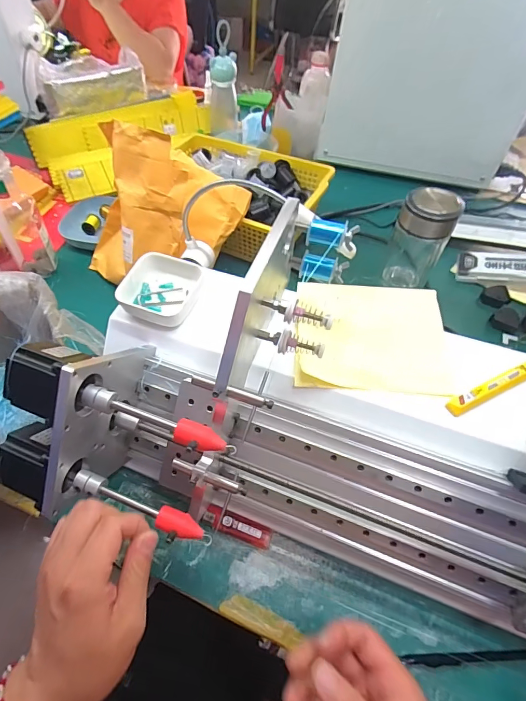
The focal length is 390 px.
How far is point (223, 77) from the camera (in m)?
0.826
